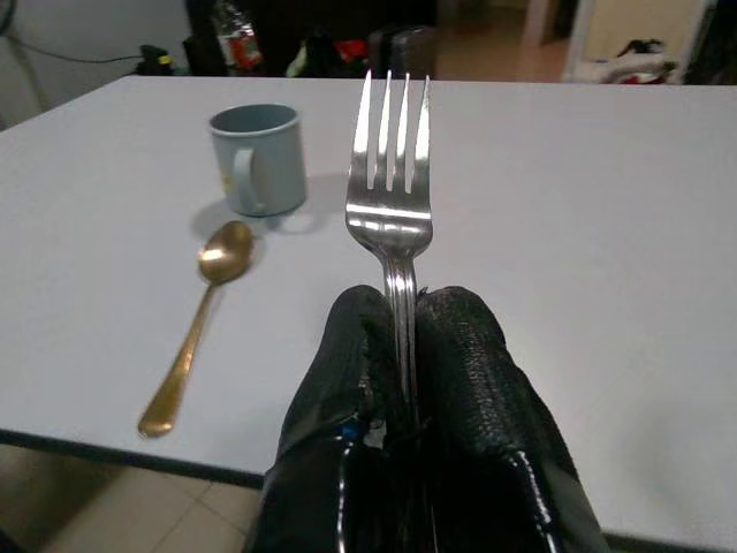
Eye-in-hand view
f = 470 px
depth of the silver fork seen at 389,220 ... 12.1 cm.
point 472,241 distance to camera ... 37.0 cm.
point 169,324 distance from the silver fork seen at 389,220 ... 23.5 cm.
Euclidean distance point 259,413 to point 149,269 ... 17.2 cm.
